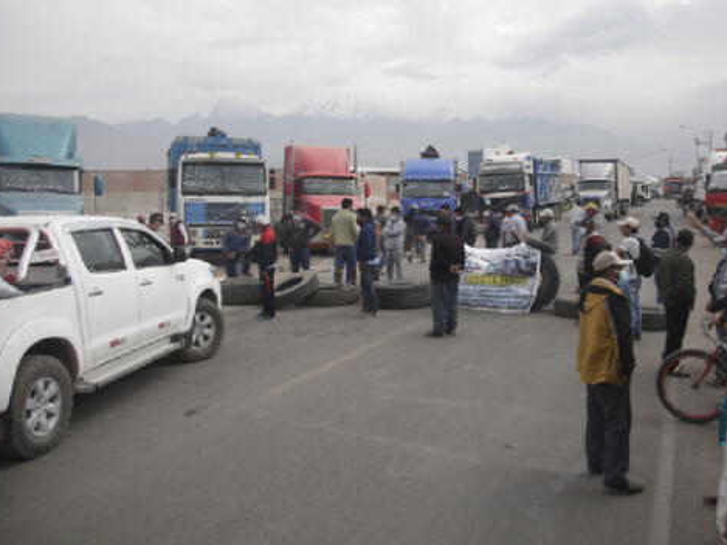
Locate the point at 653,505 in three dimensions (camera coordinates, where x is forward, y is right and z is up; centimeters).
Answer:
(490, 191, -154)

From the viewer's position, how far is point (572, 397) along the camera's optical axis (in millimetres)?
7606

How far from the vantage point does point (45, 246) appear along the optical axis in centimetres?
766

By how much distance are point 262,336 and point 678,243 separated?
600 cm

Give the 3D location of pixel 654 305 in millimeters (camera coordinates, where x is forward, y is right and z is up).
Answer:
(13036, 5121, -586)

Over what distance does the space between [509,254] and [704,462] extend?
778 centimetres

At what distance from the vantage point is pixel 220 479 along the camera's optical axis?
5.52m

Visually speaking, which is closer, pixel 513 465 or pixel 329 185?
pixel 513 465

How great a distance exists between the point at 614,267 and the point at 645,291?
38.5ft

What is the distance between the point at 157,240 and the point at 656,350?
21.2ft

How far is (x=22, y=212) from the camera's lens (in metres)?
19.7

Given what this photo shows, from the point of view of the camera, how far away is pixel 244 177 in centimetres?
2247

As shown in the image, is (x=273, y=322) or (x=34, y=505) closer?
(x=34, y=505)

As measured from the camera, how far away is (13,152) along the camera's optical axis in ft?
66.9

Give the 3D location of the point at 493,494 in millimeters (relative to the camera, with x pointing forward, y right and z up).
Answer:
(5118, 888, -1517)

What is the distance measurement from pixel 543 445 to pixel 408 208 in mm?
25230

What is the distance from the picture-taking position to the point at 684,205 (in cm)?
6006

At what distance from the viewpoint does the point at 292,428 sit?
6679 millimetres

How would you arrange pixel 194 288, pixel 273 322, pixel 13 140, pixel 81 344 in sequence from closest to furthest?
1. pixel 81 344
2. pixel 194 288
3. pixel 273 322
4. pixel 13 140

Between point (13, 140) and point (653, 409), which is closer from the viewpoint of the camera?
point (653, 409)

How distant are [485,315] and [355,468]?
7.66 meters

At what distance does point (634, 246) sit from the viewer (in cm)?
981

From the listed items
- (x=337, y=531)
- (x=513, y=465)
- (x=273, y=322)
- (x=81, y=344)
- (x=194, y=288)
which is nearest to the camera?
(x=337, y=531)
